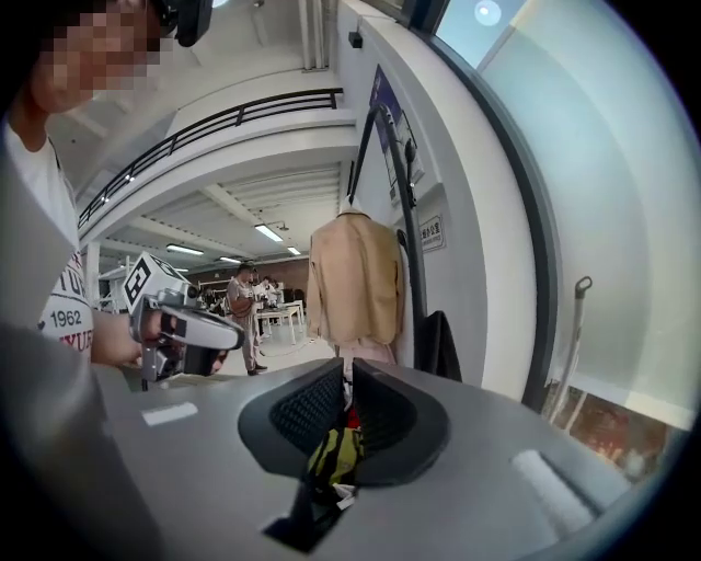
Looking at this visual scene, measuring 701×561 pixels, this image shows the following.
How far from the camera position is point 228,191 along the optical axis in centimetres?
216.3

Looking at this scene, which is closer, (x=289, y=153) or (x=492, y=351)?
(x=492, y=351)

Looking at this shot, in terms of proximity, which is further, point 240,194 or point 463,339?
point 240,194

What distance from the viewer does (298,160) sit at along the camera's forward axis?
1.541 metres

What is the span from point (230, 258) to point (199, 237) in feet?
5.079

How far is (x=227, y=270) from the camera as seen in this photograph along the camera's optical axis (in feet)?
17.406

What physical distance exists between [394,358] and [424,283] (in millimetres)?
994

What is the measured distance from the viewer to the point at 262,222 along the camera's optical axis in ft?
11.975

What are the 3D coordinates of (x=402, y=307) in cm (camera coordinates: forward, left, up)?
(89.4, -30.3, -15.7)

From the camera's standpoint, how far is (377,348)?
1.050 meters

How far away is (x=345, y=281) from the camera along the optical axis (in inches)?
34.62

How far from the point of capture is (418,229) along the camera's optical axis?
267mm

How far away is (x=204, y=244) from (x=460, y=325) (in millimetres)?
6043

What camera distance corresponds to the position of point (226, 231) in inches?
149.98

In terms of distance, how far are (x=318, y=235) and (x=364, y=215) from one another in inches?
11.49

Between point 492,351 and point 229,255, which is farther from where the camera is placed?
point 229,255

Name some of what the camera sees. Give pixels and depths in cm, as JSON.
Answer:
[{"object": "pole", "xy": [410, 253], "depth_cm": 27.3}, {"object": "black bag", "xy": [438, 344], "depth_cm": 21.0}]

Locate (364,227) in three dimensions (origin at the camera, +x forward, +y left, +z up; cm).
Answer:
(90.1, -8.9, 29.2)
